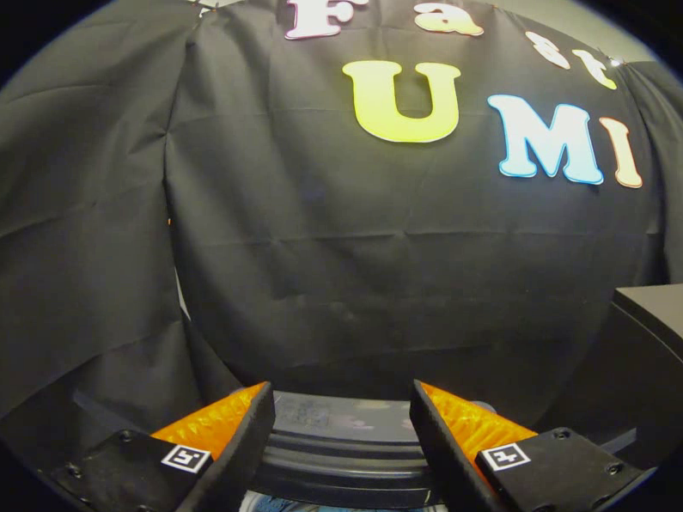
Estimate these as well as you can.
Question: what's the real distance point (383, 201) to point (396, 167)
(Unit: centimeters) Round it. Reply in plain English.
Answer: ~11 cm

Question: Measure the straight-line distance from point (474, 350) to point (150, 269). (Unit: centimeters) Round it. Reply in plain English.
Answer: About 93 cm apart.

Question: Roughly how far is point (294, 185) from point (325, 348) in the actual scene (centimeters)? Round it. Reply in plain English.
Answer: Close to 51 cm.

Question: Is point (474, 350) farther from the camera than point (356, 84)?
Answer: yes

Question: What is the distance between the camera and point (396, 167) (centimeters)? Round it. Reply in plain English.
Answer: Roughly 67 cm.

Question: If you measured from the camera, how much farther would point (325, 348) be than point (150, 269) (centimeters)? Round it. Reply in plain English.
Answer: Depth difference is 21 cm.

Question: what is distance of point (383, 201) to the camera
(Unit: centimeters) Round it. Reply in plain English.
Answer: I'd say 68 cm.

